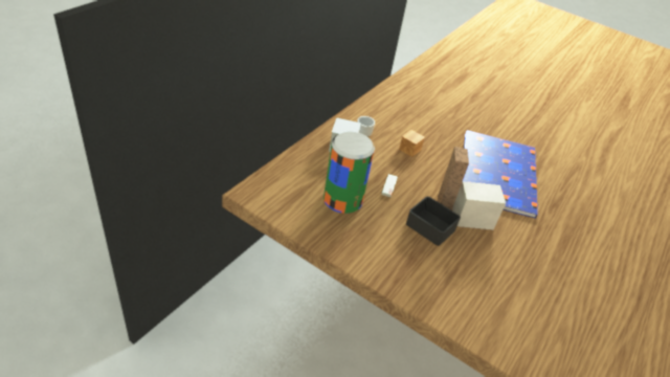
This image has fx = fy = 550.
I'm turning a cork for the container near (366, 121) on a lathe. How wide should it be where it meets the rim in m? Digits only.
0.030
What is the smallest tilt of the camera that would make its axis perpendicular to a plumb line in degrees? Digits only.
42
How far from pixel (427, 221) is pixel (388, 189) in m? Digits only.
0.089
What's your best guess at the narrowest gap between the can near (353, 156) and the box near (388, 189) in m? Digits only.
0.038
